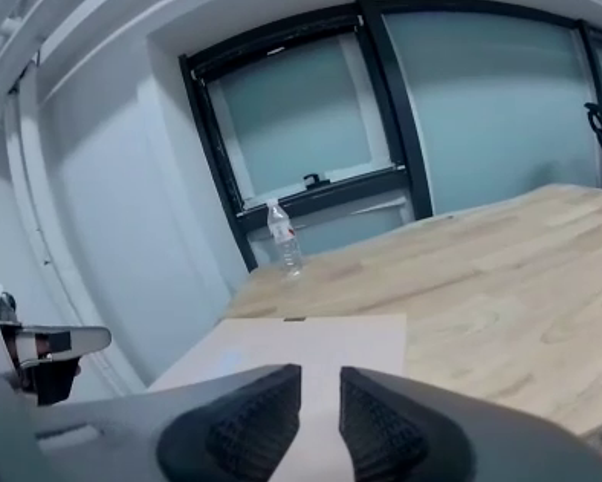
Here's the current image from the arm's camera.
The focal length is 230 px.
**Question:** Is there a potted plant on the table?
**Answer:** No, there is no potted plant on the table.

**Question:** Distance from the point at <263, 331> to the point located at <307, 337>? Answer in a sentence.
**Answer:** The distance is about 83 millimetres.

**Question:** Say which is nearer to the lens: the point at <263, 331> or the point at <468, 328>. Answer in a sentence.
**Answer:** That's the point at <468, 328>.

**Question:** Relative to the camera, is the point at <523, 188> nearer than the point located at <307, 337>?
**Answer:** No

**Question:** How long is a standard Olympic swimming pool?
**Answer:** An Olympic swimming pool is 50 metres long.

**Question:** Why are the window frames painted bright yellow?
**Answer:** The window frames are actually dark, close to black, rather than bright yellow.

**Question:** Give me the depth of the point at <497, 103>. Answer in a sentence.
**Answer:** The point at <497, 103> sits about 904 millimetres away.

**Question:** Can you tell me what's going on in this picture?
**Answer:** A gripper with two dark, textured fingers faces a light wooden table holding a clear plastic bottle and a pale flat sheet or board, with dark-framed windows behind.

